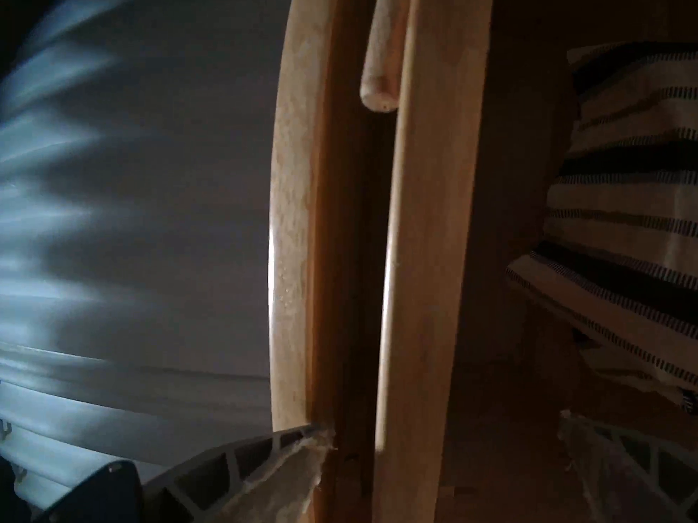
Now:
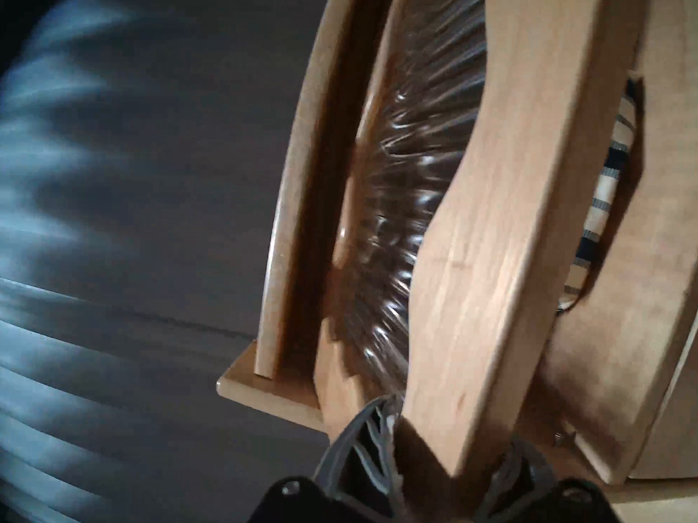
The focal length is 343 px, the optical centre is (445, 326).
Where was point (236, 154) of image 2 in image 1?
[249, 193]
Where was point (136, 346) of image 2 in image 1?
[175, 404]
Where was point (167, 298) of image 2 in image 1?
[200, 352]
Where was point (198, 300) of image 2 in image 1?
[233, 350]
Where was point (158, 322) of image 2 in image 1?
[194, 377]
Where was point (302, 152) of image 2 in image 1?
[296, 249]
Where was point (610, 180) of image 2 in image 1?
out of view
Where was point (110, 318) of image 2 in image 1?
[145, 378]
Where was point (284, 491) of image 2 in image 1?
on the gripper
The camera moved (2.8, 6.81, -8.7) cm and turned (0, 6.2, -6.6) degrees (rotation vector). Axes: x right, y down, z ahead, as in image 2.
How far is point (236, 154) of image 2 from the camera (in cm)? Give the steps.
Match in image 1: (249, 193)
Lens distortion: too large to triangulate
Depth by eye ≈ 85.5 cm
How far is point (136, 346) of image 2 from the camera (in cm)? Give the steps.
Match in image 1: (175, 404)
Lens distortion: too large to triangulate
Depth by eye ≈ 89.4 cm
